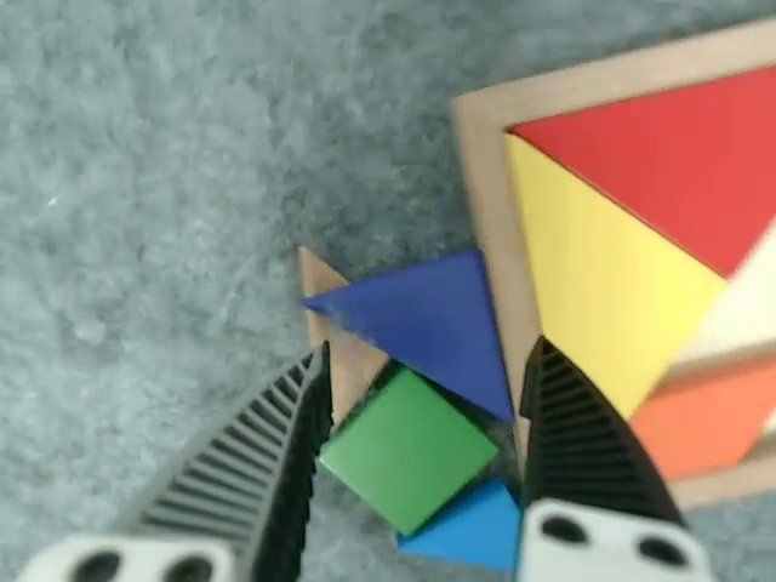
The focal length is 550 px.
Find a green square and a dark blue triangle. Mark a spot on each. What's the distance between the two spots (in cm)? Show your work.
Green square: at (408, 449), depth ≈ 14.5 cm
Dark blue triangle: at (426, 321), depth ≈ 14.0 cm
Gap across the image ≈ 3.4 cm
Depth gap = 14.5 − 14.0 = 0.5 cm
Distance = √(gap across the image² + depth gap²) = √(3.4² + 0.5²) = 3.4 cm
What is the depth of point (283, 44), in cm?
13.8
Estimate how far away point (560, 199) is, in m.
0.138
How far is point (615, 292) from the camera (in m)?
0.141
